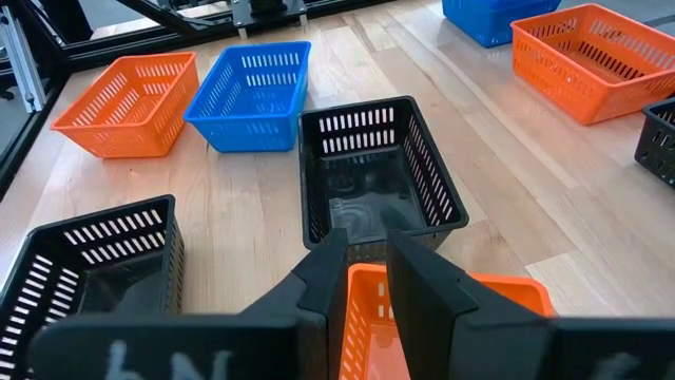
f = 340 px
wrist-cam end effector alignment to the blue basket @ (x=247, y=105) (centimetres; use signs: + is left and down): [12.9, -0.3]
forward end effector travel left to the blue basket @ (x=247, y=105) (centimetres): 36.3
